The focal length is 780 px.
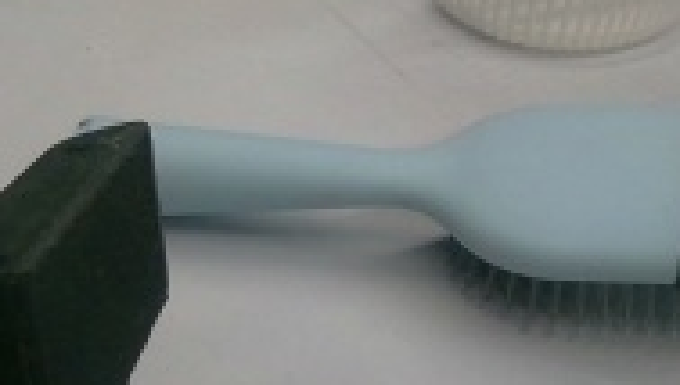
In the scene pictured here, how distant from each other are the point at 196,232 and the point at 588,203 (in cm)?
11.7

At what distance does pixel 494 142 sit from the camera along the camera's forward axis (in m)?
0.222

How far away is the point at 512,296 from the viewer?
22.3 cm

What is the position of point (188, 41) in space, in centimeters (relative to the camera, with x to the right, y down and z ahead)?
(-6.3, -6.4, 34.0)

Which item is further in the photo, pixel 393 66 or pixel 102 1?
pixel 102 1

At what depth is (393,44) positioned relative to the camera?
0.342 meters

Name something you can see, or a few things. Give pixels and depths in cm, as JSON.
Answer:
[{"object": "brush", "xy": [527, 178], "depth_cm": 20.9}]

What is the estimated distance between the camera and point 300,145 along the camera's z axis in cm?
22.7

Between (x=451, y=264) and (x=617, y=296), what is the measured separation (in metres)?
0.049

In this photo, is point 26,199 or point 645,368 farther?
point 645,368

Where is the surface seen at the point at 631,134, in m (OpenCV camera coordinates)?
(0.084, -0.016, 0.220)

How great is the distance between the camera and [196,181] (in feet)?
0.746

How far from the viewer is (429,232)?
245mm

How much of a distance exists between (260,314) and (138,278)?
118 mm

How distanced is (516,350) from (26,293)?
0.518ft

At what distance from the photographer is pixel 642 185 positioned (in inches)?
8.04

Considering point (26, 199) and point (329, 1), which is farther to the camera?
point (329, 1)

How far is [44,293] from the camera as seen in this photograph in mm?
76
